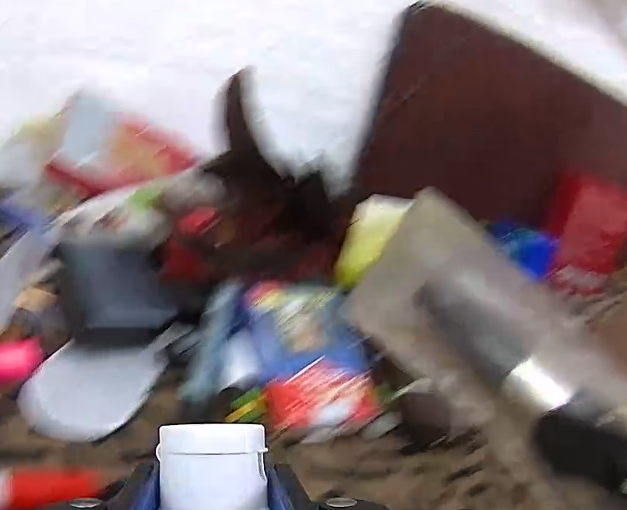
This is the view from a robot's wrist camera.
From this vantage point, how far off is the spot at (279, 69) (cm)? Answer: 53.6 cm
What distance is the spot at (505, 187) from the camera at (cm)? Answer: 63.3 cm
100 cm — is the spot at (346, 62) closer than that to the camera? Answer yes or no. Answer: Yes
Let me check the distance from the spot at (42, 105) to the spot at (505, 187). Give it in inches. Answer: 19.2 in
